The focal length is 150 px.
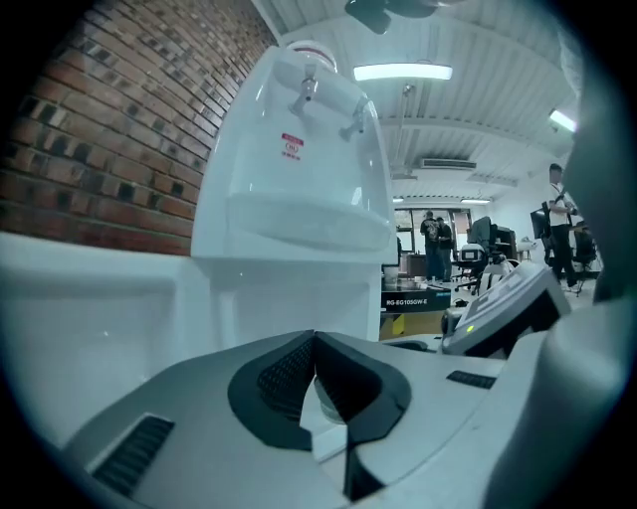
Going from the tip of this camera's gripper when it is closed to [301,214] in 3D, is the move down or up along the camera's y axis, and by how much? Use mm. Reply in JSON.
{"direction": "up", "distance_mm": 87}

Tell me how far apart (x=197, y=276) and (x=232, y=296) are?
1.76 inches

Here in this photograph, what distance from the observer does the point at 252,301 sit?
0.515 ft

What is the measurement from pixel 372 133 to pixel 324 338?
0.385 m

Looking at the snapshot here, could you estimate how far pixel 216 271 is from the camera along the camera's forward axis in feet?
0.418

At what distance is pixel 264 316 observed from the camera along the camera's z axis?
0.538 feet

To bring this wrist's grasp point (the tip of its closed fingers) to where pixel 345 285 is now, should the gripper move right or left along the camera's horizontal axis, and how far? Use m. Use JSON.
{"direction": "right", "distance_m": 0.034}

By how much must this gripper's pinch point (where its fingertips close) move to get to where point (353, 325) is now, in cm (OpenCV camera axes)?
(5.2, 7.7, 13.3)

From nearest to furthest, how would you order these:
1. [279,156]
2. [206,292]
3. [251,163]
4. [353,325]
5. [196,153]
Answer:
[206,292], [251,163], [279,156], [353,325], [196,153]

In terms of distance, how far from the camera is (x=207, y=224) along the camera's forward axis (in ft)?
0.347

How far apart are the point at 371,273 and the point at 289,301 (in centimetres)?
16.1

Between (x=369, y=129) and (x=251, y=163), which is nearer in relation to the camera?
(x=251, y=163)

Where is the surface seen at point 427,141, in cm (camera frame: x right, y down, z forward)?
(224.3, -229.0, 230.8)

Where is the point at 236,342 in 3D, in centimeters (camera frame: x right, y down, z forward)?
(-9.3, 10.2, 14.0)

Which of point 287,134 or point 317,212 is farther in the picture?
point 287,134

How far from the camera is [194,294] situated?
10.5 centimetres

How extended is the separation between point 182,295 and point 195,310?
0.020m

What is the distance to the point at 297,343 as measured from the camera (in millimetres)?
83

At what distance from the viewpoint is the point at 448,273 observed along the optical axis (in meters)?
3.155

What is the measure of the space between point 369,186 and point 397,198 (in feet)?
18.061

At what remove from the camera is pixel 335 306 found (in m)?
0.227

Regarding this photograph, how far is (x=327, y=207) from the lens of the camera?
0.135 meters

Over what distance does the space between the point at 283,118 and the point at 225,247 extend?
20.9 centimetres

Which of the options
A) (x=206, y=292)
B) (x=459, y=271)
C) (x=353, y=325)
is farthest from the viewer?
(x=459, y=271)

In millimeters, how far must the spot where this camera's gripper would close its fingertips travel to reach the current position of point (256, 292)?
95

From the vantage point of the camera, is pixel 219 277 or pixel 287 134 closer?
pixel 219 277

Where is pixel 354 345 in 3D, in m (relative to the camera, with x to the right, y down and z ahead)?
(0.021, 0.055, 0.078)
